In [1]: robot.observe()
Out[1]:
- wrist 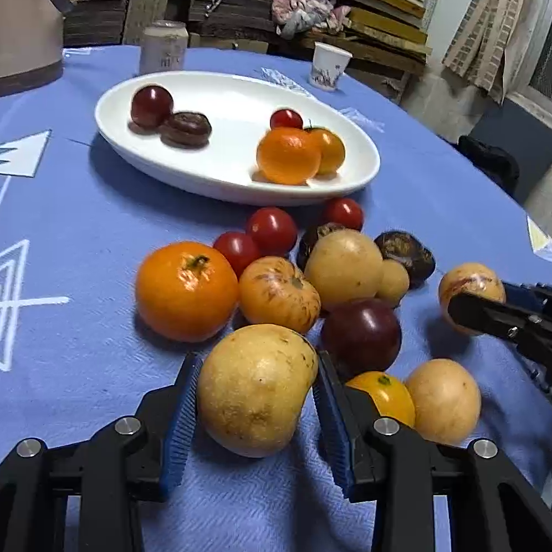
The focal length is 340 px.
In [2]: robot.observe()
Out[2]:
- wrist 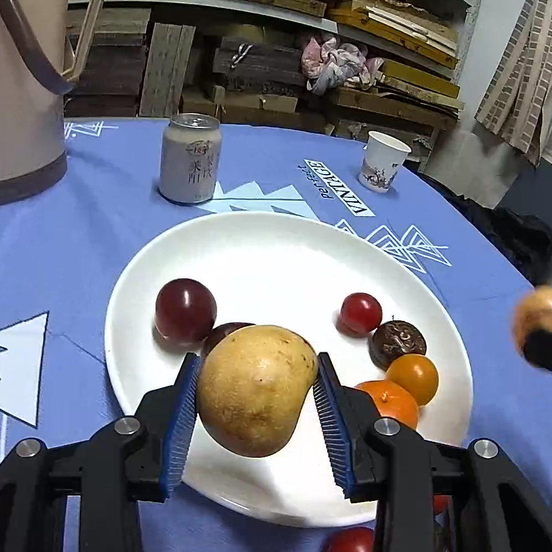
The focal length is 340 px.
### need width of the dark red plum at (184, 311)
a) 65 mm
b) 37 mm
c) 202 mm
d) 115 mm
b

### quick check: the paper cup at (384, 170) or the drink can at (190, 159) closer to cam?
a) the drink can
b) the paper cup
a

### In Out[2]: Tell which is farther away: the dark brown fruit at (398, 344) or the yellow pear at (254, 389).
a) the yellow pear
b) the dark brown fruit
b

